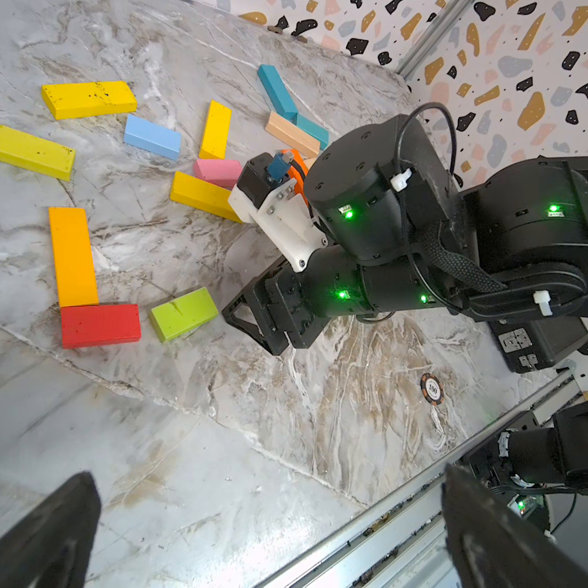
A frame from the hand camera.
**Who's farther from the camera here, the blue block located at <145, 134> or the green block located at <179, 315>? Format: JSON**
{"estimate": "blue block"}

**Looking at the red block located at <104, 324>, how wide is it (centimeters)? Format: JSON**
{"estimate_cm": 3.2}

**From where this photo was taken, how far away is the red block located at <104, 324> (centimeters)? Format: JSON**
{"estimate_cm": 29.2}

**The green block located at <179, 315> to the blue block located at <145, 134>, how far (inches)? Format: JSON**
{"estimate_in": 7.9}

